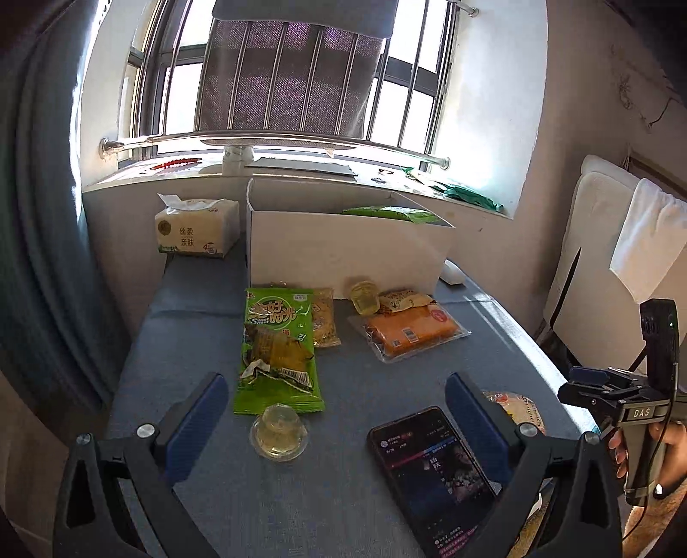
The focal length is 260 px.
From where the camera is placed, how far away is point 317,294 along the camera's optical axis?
33.2 centimetres

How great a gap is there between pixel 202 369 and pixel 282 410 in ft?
0.343

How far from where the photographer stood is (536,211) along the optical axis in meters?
0.683

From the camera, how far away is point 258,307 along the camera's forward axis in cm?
27.0

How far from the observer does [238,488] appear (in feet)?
0.474

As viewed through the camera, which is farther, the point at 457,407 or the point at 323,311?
the point at 323,311

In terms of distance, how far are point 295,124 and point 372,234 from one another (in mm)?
732

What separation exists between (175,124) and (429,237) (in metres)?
0.968

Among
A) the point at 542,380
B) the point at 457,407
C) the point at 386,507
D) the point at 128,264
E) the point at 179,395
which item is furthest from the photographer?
the point at 128,264

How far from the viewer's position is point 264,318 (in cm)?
26.2

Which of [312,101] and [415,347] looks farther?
[312,101]

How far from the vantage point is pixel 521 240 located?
0.739 meters

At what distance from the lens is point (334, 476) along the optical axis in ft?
0.552

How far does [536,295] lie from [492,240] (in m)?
0.522

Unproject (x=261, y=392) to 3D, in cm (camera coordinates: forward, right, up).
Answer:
(20.8, -6.5, -8.1)

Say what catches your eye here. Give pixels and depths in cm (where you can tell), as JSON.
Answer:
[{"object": "black phone", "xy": [434, 468], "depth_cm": 17.1}, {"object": "small wrapped cake", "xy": [403, 298], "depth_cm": 34.8}, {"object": "green seaweed packet", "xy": [388, 213]}, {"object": "tissue pack", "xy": [196, 233], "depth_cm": 37.6}, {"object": "white cardboard box", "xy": [343, 253], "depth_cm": 32.4}, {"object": "orange packet", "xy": [412, 333], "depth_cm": 30.9}]

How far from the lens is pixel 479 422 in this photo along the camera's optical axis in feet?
0.250

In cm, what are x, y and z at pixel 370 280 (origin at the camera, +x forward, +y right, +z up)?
(36.2, 4.4, 2.3)
